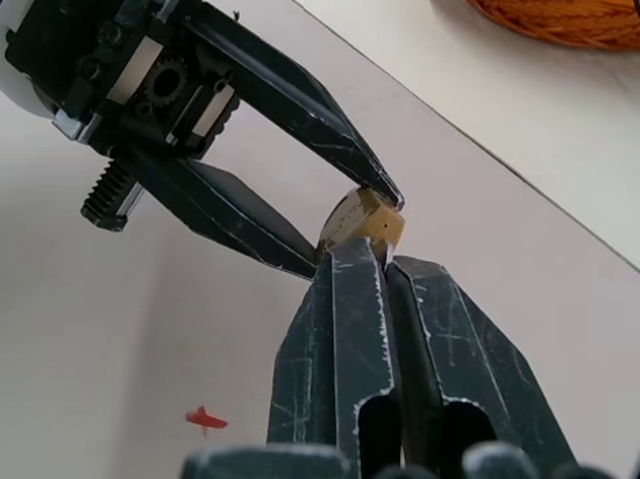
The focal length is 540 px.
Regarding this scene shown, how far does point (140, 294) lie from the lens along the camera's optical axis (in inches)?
9.40

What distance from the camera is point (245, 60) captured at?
13.5cm

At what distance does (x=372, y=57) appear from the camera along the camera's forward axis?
39.5 centimetres

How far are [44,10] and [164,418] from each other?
141 mm

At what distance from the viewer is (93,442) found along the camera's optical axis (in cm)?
19.5

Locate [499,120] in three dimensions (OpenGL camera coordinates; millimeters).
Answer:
(116, 77, -347)

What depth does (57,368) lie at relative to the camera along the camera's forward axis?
0.702ft

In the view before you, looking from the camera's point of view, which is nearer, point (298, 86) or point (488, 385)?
point (488, 385)

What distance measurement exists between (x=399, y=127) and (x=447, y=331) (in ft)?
0.92

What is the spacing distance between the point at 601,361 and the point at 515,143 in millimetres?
153

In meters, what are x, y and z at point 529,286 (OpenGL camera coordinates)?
(0.099, -0.022, -0.253)

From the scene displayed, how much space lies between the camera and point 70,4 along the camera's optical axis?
12.8 centimetres

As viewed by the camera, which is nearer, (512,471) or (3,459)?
(512,471)

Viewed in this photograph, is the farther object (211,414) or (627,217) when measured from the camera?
(627,217)

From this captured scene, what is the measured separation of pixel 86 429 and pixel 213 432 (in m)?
0.05

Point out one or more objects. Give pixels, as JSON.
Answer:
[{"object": "lock", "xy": [365, 215]}]

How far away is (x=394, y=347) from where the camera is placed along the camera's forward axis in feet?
0.22

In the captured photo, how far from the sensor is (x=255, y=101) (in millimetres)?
140
